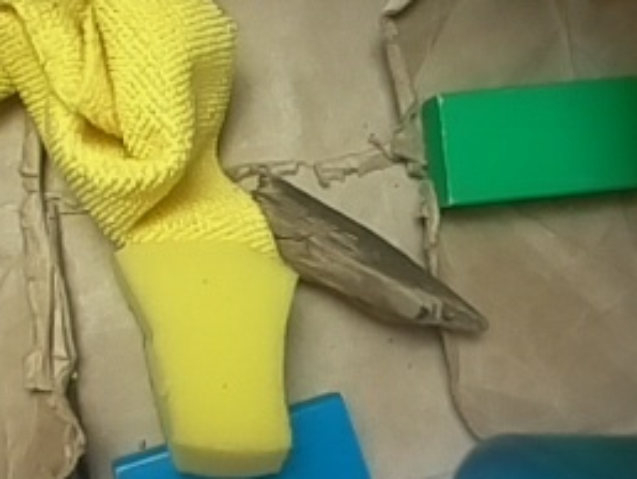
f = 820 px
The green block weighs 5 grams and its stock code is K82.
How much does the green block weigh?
The green block weighs 5 grams.
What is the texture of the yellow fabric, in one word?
Ribbed
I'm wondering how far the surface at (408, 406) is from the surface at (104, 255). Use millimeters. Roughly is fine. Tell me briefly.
About 91mm.
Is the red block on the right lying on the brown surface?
The block on the right is green, not red, and it is lying on the brown surface.
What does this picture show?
A yellow sponge, a bumpy yellow cloth, a piece of dark wood, a green block and some blue objects lie on a creased brown surface.
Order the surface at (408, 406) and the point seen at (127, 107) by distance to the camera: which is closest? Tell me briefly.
The point seen at (127, 107), by the look of it.
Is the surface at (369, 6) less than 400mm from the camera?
Yes.
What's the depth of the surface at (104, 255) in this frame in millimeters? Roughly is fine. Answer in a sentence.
It's roughly 217mm from the lens.
